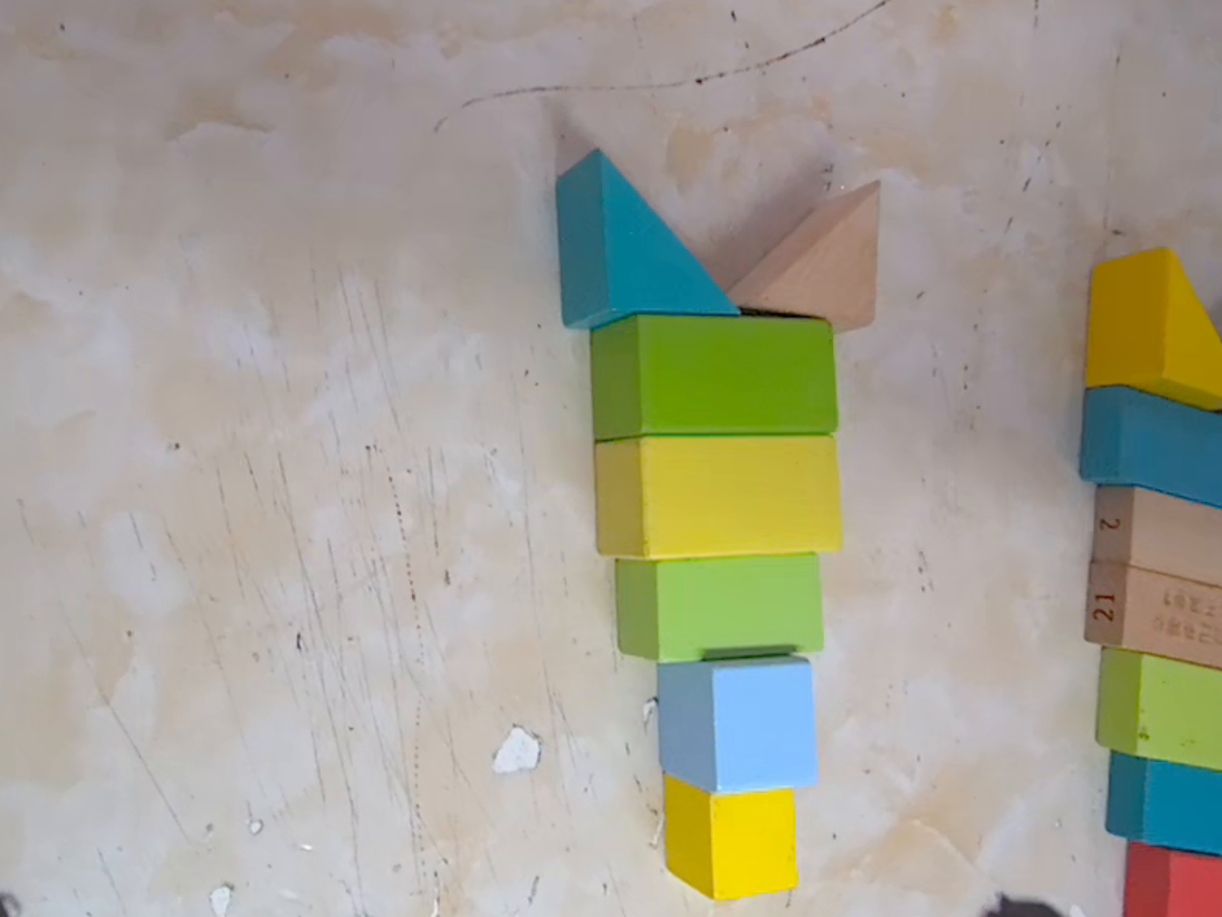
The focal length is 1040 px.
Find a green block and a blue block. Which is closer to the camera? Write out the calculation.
Green block: pixel (683, 370), depth ≈ 27.1 cm
Blue block: pixel (1168, 448), depth ≈ 34.3 cm
Comparison: 27.1 < 34.3
Closer: green block
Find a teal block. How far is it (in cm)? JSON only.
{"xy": [1190, 810], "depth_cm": 33.1}
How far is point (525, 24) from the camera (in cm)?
30.1
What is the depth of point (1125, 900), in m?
0.335
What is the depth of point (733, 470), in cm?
27.3
